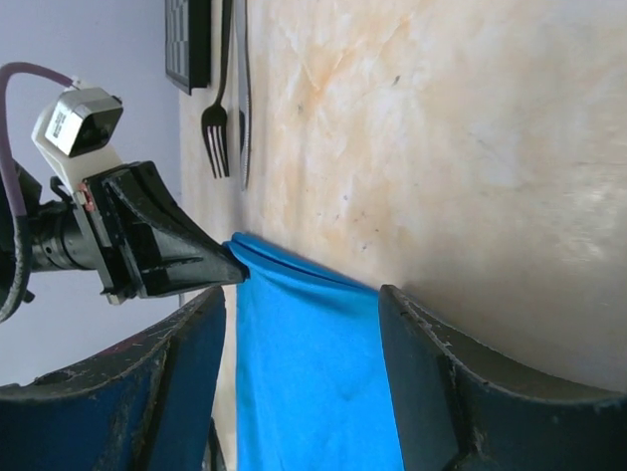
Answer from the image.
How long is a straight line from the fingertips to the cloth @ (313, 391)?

Measured at the fingertips, my distance to the cloth is 99 mm.

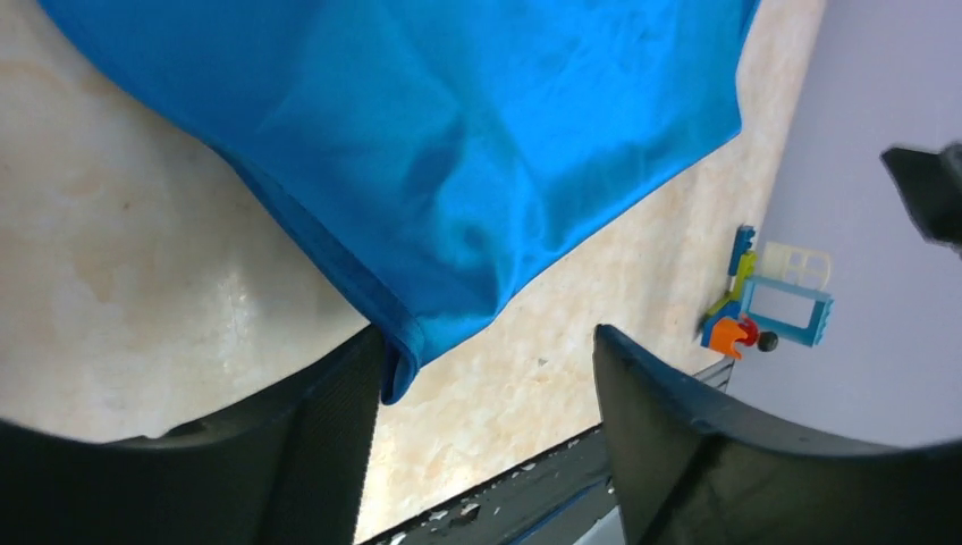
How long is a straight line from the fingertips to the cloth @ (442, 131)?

Measured at the fingertips, my distance to the cloth @ (442, 131) is 100 mm.

